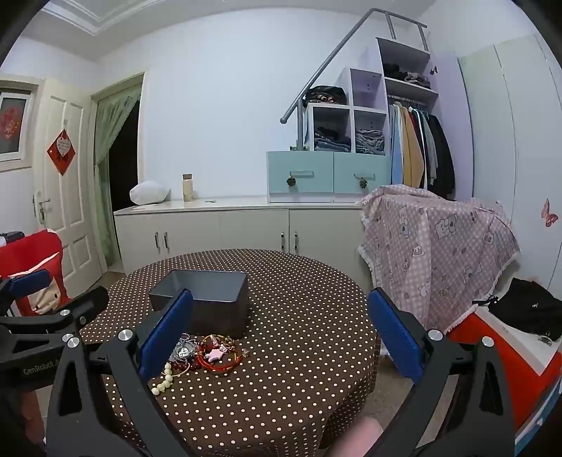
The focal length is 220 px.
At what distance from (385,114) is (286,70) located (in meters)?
0.800

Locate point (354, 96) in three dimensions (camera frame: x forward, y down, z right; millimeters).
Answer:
(1257, -936, 518)

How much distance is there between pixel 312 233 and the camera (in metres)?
1.146

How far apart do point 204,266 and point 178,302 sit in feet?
1.548

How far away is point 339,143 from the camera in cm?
114.0

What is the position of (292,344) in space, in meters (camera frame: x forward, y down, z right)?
(0.274, 0.161, 0.017)

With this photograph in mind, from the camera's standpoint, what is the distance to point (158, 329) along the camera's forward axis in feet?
0.235

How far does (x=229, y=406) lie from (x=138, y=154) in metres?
1.930

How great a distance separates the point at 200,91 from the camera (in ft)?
4.453

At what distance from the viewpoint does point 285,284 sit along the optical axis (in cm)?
44.7

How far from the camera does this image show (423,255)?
2.181 feet

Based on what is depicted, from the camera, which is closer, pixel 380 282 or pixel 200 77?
pixel 380 282

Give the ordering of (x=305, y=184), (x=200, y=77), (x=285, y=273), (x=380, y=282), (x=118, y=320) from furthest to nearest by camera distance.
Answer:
(x=200, y=77), (x=305, y=184), (x=380, y=282), (x=285, y=273), (x=118, y=320)

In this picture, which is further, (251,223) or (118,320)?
(251,223)

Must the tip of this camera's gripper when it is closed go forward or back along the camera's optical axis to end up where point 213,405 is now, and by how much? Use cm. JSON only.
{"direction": "forward", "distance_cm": 3.8}

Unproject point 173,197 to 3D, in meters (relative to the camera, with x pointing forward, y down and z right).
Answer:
(1.562, -0.254, -0.847)

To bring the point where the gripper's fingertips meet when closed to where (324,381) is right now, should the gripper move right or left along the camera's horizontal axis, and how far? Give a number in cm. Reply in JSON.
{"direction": "right", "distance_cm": 5.1}

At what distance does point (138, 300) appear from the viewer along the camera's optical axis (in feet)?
1.165

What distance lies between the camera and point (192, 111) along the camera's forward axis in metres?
1.398

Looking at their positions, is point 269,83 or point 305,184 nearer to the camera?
point 305,184

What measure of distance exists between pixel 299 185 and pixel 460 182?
3.463 ft

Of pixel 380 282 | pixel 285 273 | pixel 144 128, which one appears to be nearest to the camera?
pixel 285 273

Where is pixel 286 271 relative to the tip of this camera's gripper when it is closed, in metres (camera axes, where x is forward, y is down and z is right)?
(0.376, 0.063, 0.014)

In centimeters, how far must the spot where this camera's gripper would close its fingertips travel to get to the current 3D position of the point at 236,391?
16.7

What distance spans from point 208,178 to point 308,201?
2.579 feet

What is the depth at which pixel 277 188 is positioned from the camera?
1.186m
